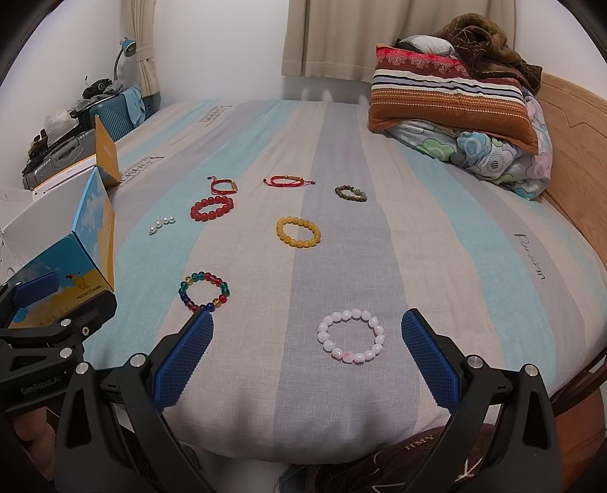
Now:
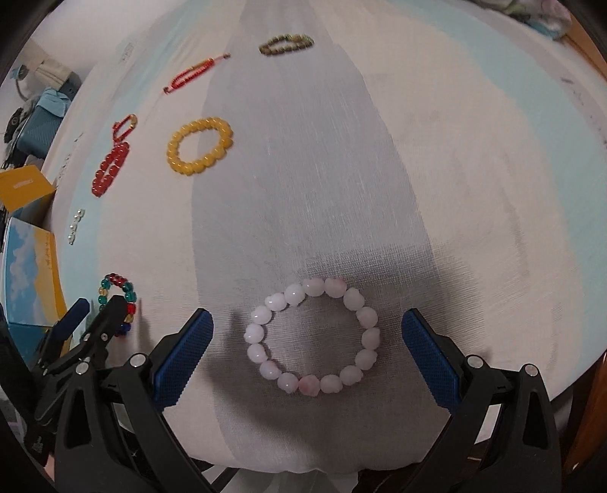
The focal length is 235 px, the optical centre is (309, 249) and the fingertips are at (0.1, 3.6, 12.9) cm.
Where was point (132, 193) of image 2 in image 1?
[237, 235]
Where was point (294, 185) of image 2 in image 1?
[351, 271]
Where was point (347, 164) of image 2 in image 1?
[376, 269]
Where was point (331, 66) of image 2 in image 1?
[374, 218]
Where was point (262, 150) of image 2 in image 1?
[337, 250]
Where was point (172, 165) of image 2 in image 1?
[280, 235]
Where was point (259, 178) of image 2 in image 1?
[334, 262]
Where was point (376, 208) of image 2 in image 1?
[387, 289]
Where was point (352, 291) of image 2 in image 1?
[374, 318]
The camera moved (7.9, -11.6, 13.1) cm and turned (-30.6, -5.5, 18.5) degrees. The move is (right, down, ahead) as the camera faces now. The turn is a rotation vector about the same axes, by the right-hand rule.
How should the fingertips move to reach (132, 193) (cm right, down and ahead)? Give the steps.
Same point in image 1: (237, 235)
Lens distortion: too large to triangulate
Depth by eye ≈ 20.3 cm
Right of the camera ≈ -19.8 cm
Down from the camera ≈ -6.3 cm
From the fingertips = (right, down, depth) - fingertips = (-19.8, -6.3, 20.3) - (0.1, 3.6, 12.9) = (-19.9, -9.9, 7.4) cm
Between the fingers? no
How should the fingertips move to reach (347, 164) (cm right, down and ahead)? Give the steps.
Same point in image 1: (376, 269)
Lens distortion: small
Corrected for the turn = (376, 269) rotated by (30.6, 5.5, -18.5) degrees = (393, 104)
Shift in y = 104 - 164 = -60 px
Pixels from centre = 104 - 249 = -145 px
Depth = (focal length × move down - pixels from centre × move ahead) / shift = (235 × (-11.6) - (-145) × 13.1) / (-60) = (-2726 - (-1899.5)) / (-60) = -826.5 / (-60) = 13.8 cm
Right of the camera ≈ 2.4 cm
Down from the camera ≈ -5.3 cm
From the fingertips = (right, down, depth) - fingertips = (2.4, -5.3, 13.8) - (0.1, 3.6, 12.9) = (2.3, -8.9, 0.9) cm
Between the fingers? no
